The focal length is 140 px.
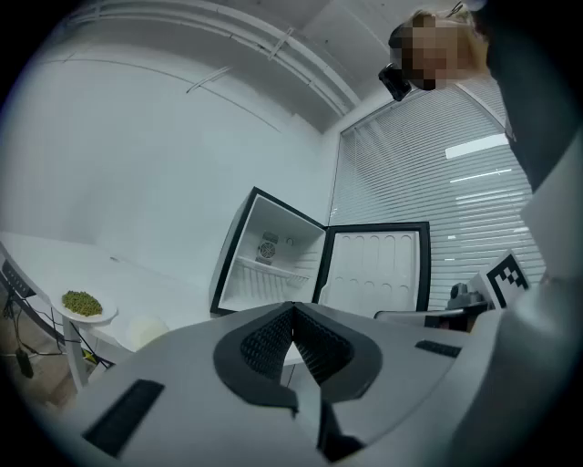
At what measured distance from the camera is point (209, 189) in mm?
758

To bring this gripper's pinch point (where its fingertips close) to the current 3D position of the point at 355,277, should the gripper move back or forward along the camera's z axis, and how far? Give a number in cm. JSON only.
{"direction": "forward", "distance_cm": 38.2}

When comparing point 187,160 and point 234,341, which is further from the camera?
point 187,160

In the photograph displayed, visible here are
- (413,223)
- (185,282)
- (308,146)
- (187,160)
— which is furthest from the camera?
(308,146)

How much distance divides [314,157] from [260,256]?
120.0 cm

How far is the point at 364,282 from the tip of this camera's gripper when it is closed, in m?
0.46

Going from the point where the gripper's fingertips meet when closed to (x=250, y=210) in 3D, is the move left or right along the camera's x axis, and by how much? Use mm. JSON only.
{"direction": "left", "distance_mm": 155}

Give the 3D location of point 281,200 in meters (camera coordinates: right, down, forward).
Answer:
(-0.072, -0.249, 1.027)

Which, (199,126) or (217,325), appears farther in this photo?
(199,126)

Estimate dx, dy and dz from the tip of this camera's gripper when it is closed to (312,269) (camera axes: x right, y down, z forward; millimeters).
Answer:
(95, 122, 531)

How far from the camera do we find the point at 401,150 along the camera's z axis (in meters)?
0.64

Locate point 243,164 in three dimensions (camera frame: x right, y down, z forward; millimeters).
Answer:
(-344, -493, 904)

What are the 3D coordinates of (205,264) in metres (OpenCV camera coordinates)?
(-0.478, 0.179, 0.684)

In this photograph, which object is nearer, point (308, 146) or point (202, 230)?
point (202, 230)

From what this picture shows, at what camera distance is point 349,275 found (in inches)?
20.17

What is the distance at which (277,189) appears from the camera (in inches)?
40.24

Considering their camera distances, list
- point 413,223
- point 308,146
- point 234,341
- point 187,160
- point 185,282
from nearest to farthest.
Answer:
point 234,341 → point 413,223 → point 185,282 → point 187,160 → point 308,146

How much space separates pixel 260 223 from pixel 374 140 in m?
1.04

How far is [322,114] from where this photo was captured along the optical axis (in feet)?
4.84

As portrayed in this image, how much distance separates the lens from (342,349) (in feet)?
0.18

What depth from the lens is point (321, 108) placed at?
1.42 meters

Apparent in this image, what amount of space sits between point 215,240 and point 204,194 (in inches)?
11.31

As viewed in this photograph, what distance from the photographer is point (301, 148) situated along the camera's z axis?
1.26m

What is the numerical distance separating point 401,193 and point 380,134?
0.62 m

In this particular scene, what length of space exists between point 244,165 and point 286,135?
619 millimetres

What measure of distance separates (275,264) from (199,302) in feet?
1.57

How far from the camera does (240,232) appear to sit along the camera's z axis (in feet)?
1.49
